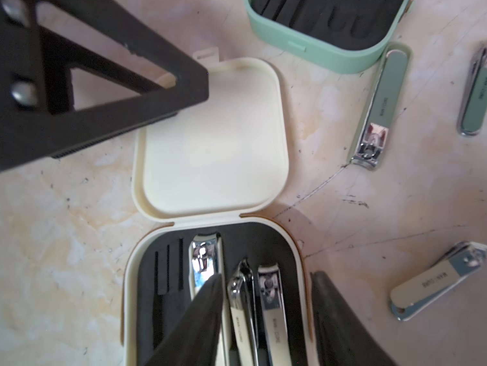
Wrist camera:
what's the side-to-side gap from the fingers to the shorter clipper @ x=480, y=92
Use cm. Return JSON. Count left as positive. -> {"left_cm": -13.8}
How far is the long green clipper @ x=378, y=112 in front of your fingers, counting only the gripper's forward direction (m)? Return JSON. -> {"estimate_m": 0.076}
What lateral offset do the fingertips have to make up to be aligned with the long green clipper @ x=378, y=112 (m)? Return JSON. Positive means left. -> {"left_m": -0.073}
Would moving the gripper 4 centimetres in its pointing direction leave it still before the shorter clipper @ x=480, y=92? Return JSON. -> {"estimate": true}
